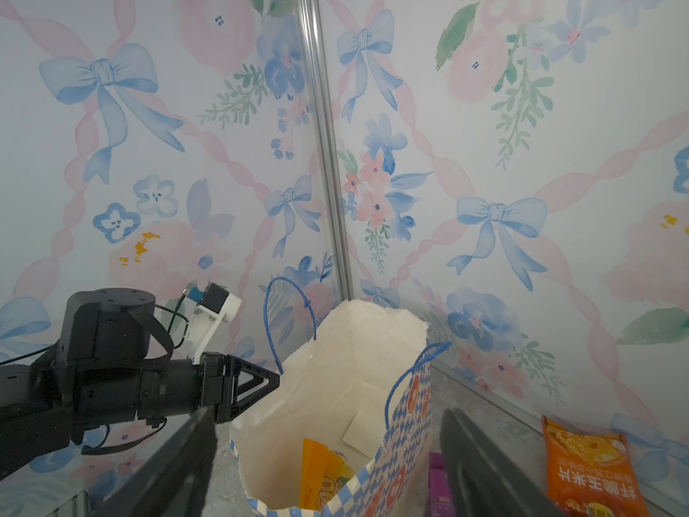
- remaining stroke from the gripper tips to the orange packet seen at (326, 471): 0.193 m
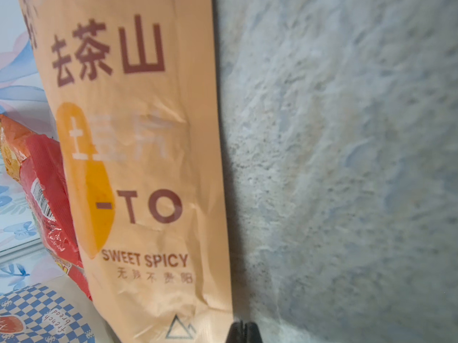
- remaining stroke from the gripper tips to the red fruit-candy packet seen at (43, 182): 0.157 m
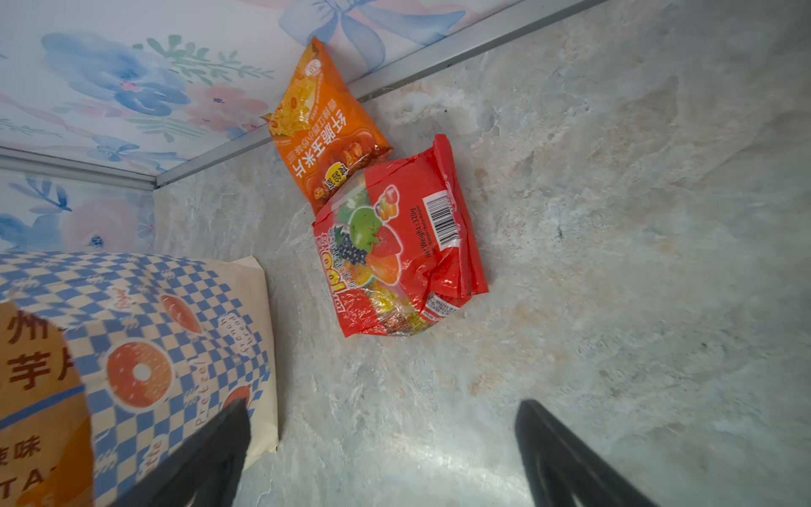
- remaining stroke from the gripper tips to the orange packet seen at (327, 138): 0.263 m
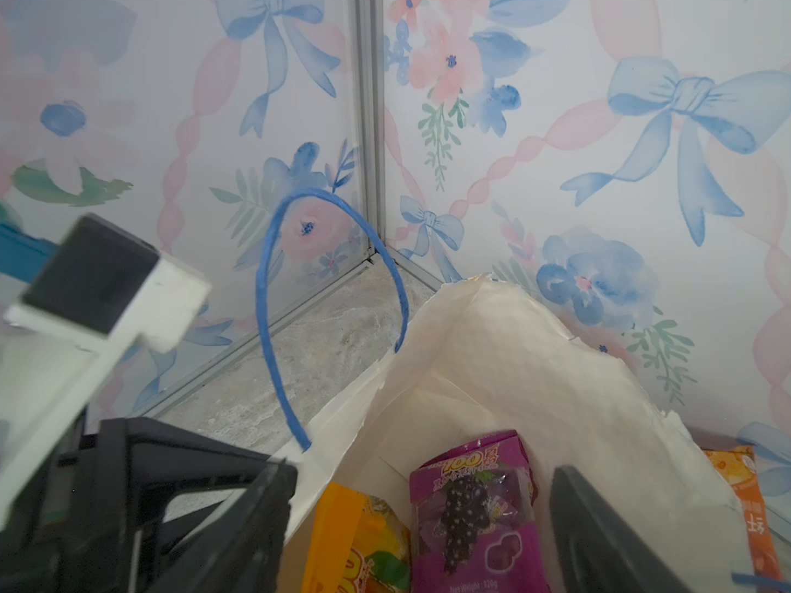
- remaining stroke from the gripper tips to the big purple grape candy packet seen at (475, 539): 0.134 m
